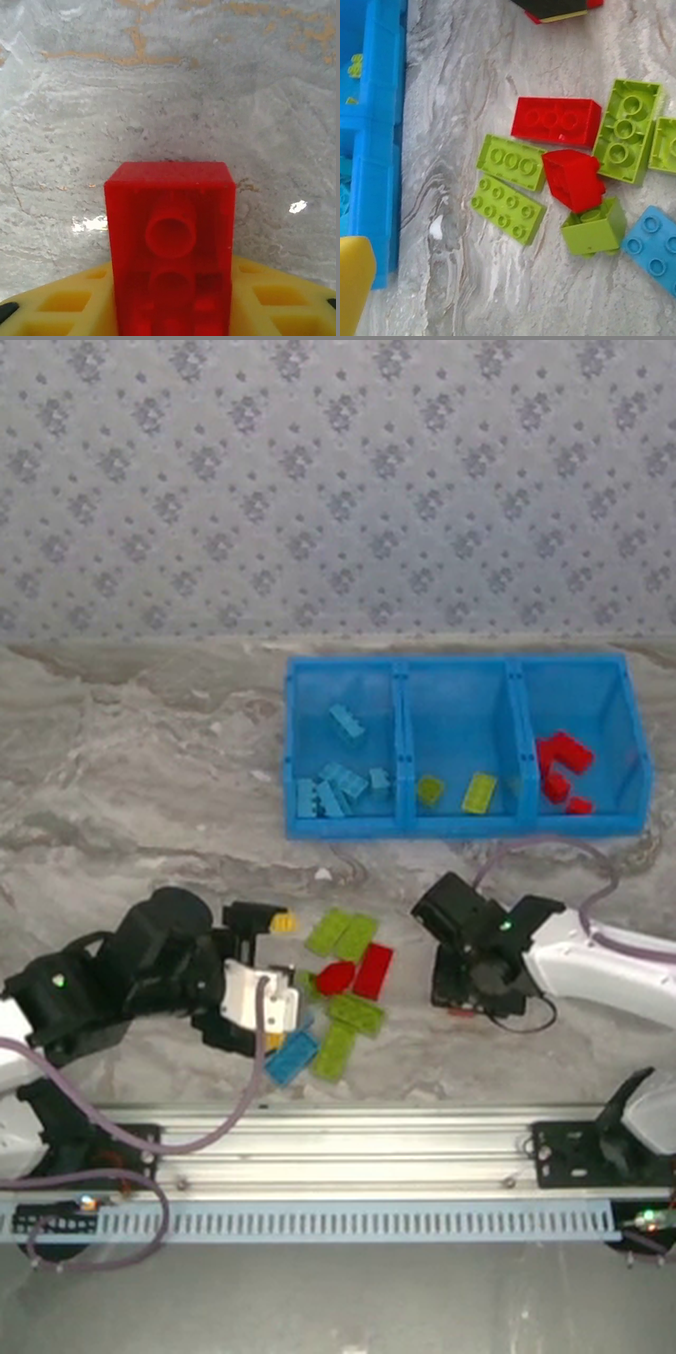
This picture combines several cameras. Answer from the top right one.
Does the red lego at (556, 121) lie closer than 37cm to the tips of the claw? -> yep
